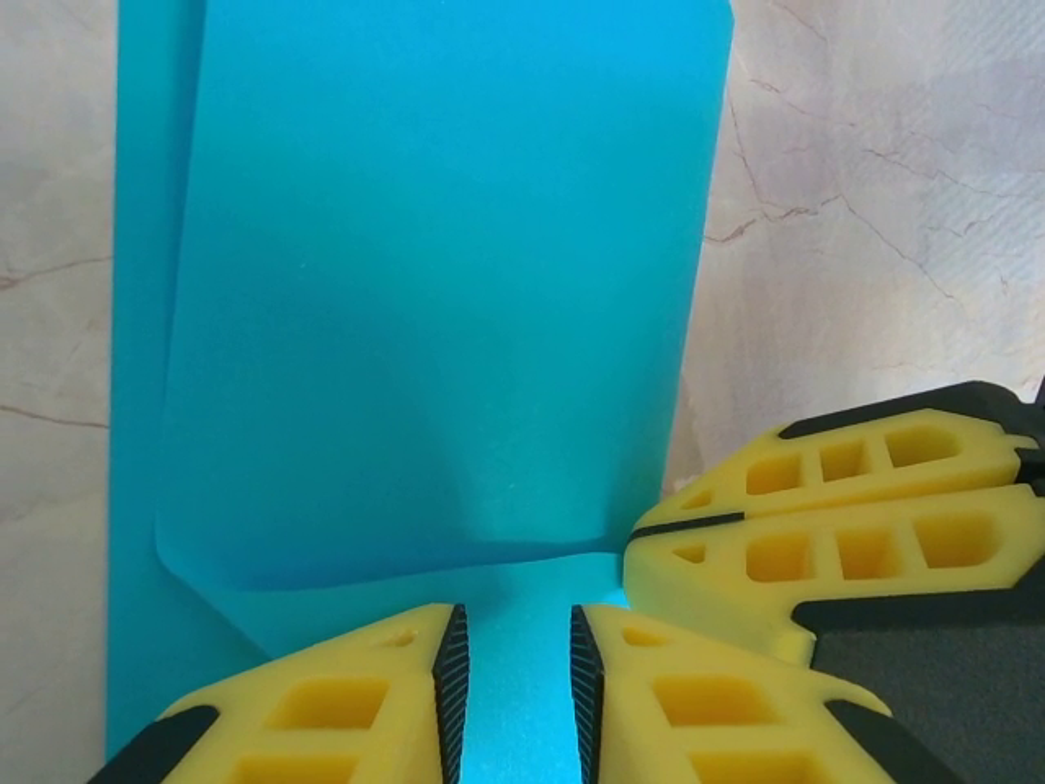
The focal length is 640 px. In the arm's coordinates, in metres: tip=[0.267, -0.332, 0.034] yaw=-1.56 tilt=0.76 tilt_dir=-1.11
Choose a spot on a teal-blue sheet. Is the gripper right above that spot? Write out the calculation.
Teal-blue sheet: at (412, 219)
Spot straight below the gripper: (459, 601)
Offset right in the picture ≈ -0.007 m
Offset up in the picture ≈ 0.060 m
Picture right, in the arm's axes = (cos(yaw), sin(yaw)) = (cos(-1.56), sin(-1.56)) = (0.011, -1.000)
Picture up, in the arm's axes = (-sin(yaw), cos(yaw)) = (1.000, 0.011)
Move = offset right · picture right + offset up · picture up = -0.007 · (0.011, -1.000) + 0.060 · (1.000, 0.011) = (0.060, 0.008) m
New position = tip + move = (0.267, -0.332) + (0.060, 0.008) = (0.327, -0.324) m
Distance to move = √(0.060² + 0.008²) = 0.061 m
Lined up (within 0.02 m)? 0.061 ≥ 0.02, so no
